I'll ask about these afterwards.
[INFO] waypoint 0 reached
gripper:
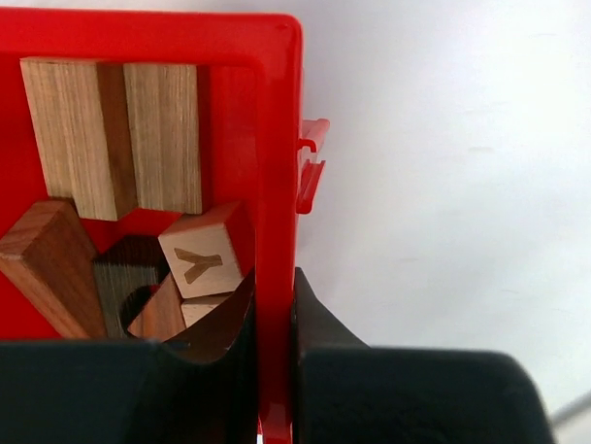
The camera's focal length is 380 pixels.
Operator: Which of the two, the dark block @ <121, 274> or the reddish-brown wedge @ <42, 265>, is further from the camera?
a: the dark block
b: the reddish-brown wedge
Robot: a
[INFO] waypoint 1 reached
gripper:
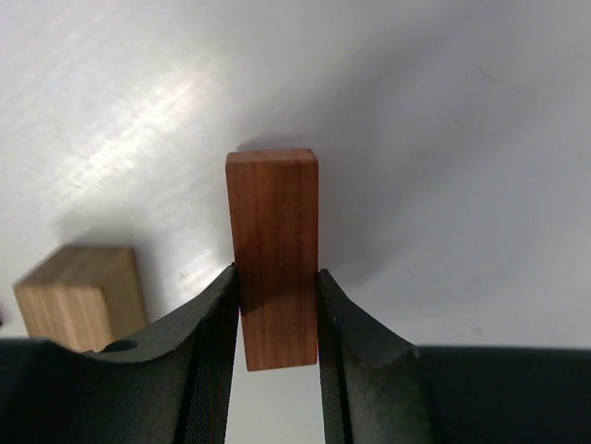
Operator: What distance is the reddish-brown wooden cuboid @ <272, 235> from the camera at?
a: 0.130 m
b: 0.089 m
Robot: a
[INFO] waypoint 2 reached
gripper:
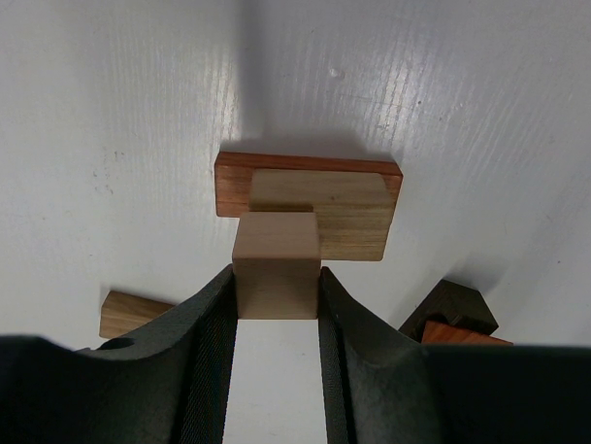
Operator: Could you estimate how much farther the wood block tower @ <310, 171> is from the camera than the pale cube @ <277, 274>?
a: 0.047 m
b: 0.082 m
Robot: a
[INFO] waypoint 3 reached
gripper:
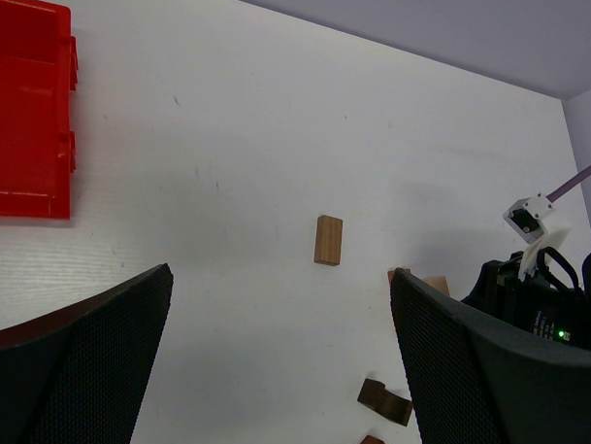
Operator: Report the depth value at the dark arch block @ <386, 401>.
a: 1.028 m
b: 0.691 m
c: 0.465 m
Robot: c
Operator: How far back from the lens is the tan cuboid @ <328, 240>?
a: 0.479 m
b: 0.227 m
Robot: a
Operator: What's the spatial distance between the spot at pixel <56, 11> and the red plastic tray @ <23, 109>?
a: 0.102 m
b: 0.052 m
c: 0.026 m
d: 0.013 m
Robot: a
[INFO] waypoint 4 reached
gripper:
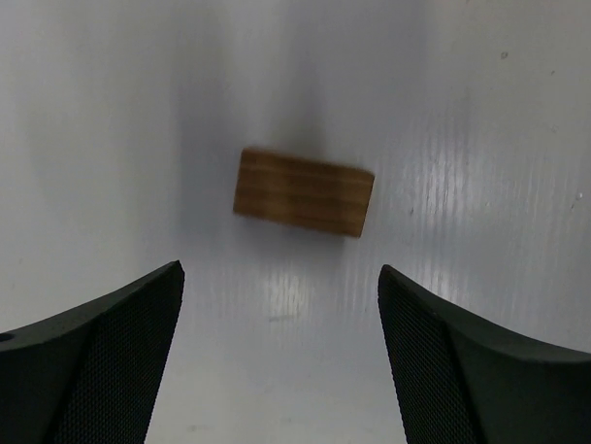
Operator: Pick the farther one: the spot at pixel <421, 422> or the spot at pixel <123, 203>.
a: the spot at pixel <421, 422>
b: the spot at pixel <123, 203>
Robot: b
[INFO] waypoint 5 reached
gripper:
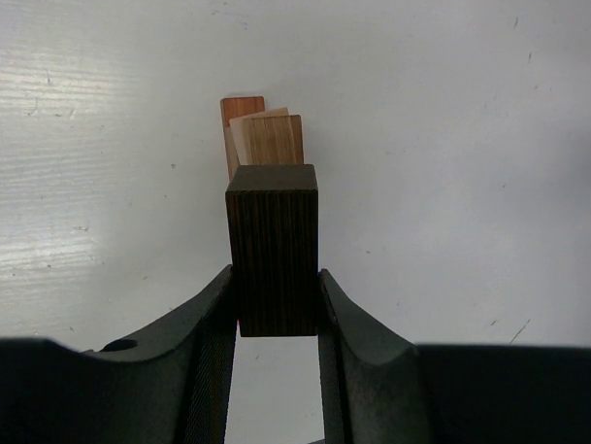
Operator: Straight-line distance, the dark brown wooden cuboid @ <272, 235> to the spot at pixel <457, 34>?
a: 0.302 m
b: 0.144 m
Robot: a
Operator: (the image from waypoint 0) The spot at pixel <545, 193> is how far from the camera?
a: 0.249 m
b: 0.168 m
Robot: a
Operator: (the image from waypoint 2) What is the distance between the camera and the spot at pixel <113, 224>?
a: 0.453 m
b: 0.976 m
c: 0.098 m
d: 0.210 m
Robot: d
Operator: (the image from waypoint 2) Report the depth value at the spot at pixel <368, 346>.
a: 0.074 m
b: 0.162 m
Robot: a
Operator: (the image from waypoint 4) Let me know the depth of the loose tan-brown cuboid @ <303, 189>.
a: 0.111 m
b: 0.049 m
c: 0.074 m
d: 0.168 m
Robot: d
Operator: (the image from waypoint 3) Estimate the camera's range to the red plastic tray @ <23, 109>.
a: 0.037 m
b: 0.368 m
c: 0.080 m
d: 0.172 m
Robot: b
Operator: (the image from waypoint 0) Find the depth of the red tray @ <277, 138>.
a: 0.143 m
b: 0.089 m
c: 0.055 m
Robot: b
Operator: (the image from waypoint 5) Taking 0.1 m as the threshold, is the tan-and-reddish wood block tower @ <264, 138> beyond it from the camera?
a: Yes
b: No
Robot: a
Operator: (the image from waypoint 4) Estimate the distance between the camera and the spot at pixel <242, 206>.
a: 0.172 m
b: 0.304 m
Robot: a
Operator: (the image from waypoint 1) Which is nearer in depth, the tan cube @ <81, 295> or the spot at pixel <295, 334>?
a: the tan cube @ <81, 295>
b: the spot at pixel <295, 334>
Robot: a
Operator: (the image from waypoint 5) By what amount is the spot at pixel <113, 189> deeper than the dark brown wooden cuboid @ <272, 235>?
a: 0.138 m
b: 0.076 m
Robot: a
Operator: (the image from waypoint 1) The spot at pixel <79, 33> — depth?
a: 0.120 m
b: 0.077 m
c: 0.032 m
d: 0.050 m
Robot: a
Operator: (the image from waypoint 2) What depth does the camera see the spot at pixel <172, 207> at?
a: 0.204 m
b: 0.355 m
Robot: a
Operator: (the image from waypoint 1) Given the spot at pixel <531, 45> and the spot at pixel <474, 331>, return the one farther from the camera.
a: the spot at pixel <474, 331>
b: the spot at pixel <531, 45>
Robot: a
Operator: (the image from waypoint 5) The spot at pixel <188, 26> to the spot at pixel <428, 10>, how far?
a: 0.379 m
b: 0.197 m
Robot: b
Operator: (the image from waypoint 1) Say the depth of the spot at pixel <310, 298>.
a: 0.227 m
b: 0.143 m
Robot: b
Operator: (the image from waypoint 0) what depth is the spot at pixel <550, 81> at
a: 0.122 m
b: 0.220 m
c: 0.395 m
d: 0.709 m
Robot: b
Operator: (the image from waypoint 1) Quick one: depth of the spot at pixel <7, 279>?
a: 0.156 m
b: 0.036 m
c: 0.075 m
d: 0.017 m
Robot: a
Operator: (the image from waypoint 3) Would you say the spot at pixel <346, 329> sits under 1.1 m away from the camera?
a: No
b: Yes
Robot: b
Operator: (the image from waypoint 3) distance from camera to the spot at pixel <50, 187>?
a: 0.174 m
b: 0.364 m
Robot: b
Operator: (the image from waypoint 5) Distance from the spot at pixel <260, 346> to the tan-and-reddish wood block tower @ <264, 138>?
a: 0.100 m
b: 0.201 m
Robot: b
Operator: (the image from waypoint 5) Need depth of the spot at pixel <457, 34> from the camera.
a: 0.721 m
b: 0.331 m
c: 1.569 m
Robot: b
